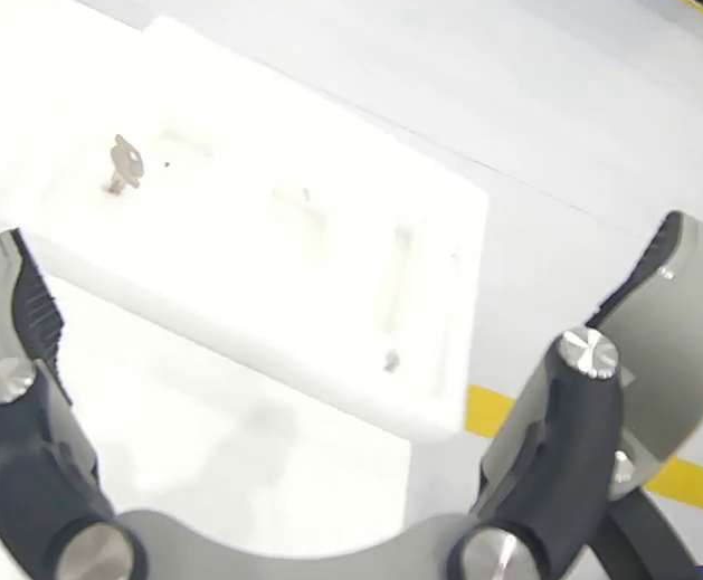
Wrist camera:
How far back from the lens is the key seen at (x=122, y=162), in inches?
Roughly 12 in.
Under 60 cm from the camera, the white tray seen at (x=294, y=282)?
yes
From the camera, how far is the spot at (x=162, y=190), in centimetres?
33 cm or so.
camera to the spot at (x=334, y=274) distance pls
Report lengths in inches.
It's roughly 14 in from the lens.
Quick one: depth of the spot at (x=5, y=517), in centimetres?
Its depth is about 7 cm.
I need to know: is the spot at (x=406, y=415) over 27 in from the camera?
no
